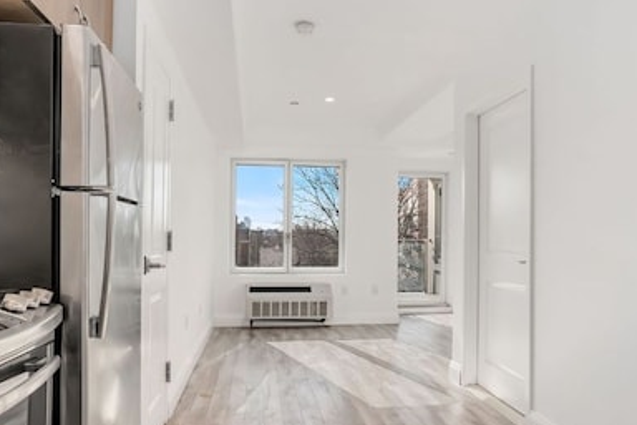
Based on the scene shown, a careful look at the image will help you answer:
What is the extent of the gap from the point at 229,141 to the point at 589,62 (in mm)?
4337

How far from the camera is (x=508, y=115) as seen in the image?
3335mm

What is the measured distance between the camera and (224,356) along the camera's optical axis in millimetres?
4625

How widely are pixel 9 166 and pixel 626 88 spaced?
2.33 meters

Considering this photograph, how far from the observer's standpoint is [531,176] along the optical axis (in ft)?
9.43

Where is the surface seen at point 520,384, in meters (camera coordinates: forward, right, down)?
(3.06, 1.24, 1.06)

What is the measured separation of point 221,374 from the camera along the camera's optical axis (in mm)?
3988

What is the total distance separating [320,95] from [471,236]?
1945mm

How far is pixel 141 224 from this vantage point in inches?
85.1

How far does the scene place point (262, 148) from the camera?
657 cm

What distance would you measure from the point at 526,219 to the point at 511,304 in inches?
22.9

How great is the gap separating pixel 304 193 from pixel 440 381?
11.6 ft

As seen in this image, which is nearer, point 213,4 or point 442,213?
point 213,4

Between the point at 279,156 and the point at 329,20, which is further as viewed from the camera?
the point at 279,156

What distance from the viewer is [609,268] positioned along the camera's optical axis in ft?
7.26

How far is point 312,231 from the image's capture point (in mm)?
6770

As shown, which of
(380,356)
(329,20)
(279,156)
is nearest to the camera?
(329,20)

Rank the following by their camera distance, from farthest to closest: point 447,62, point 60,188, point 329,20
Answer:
1. point 447,62
2. point 329,20
3. point 60,188

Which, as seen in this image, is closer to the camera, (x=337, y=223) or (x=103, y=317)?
(x=103, y=317)

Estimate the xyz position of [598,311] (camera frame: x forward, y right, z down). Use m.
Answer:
(2.28, 1.28, 0.45)

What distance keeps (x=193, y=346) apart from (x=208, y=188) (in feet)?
6.52

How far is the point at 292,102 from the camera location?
16.1 feet

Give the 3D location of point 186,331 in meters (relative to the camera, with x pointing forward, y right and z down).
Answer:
(3.89, -1.01, 0.92)
